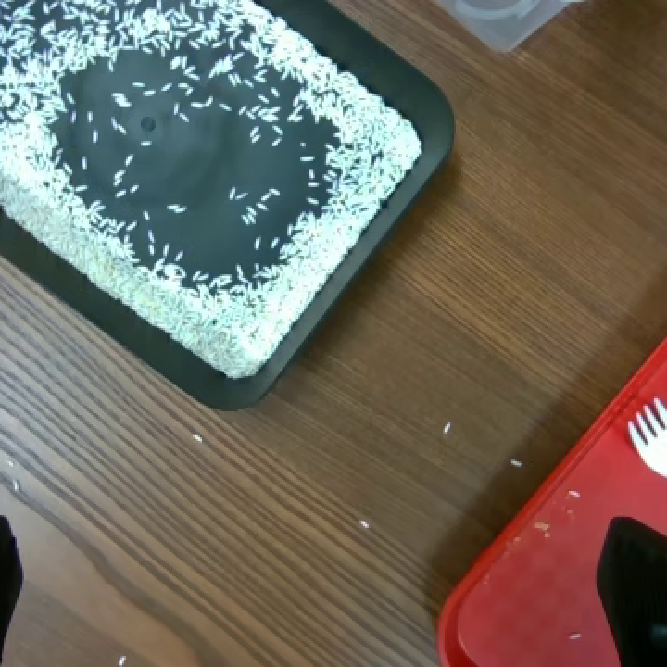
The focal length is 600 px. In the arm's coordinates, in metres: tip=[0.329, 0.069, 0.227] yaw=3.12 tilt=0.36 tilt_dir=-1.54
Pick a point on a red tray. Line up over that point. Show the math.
Red tray: pixel (521, 617)
Spot straight below the gripper: (320, 355)
Gap right in the picture ≈ 0.117 m
Gap up in the picture ≈ -0.152 m
Picture right, in the arm's axes = (cos(yaw), sin(yaw)) = (cos(3.12), sin(3.12)) = (-1.000, 0.022)
Picture up, in the arm's axes = (-sin(yaw), cos(yaw)) = (-0.022, -1.000)
Move = gap right × picture right + gap up × picture up = 0.117 × (-1.000, 0.022) + (-0.152) × (-0.022, -1.000) = (-0.114, 0.155) m
New position = tip + move = (0.329, 0.069) + (-0.114, 0.155) = (0.215, 0.224) m
Length of the move = √((-0.114)² + 0.155²) = 0.192 m
Lined up before the move (within 0.02 m)? 0.192 ≥ 0.02, so no
